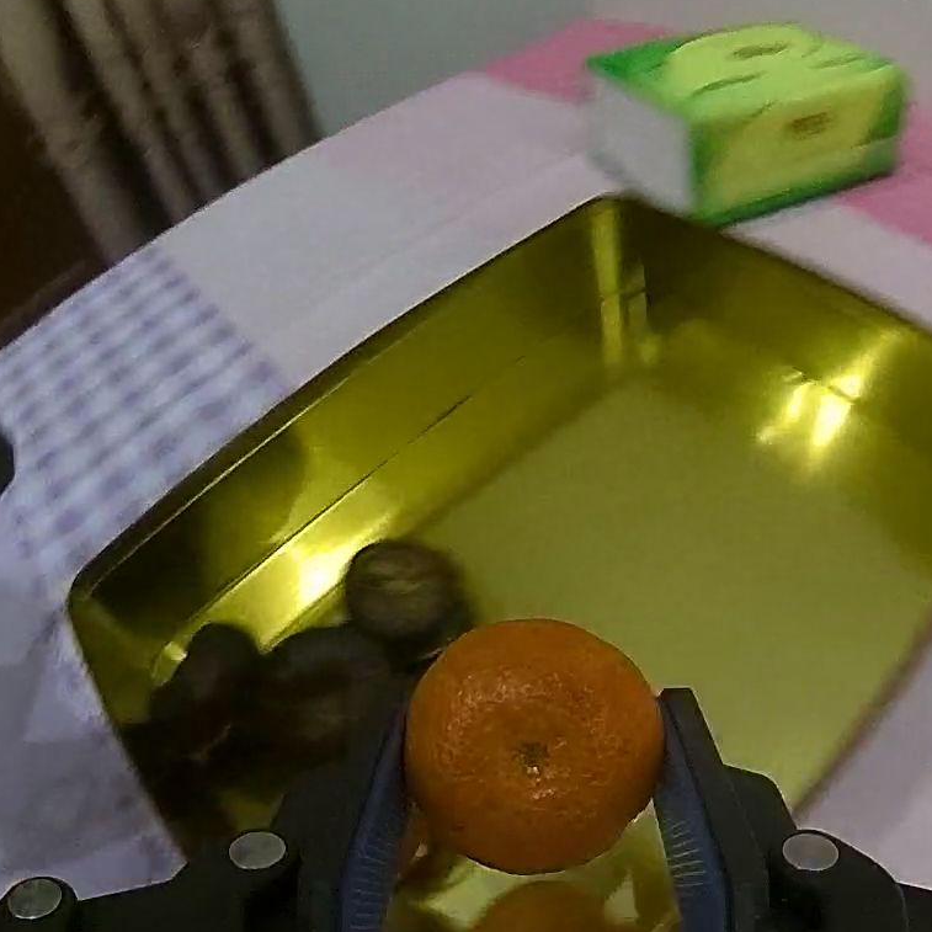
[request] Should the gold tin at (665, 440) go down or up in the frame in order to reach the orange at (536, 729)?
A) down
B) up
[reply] A) down
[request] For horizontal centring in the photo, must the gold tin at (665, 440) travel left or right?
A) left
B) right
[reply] A) left
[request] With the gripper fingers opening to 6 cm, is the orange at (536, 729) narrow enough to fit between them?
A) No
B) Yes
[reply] B) Yes
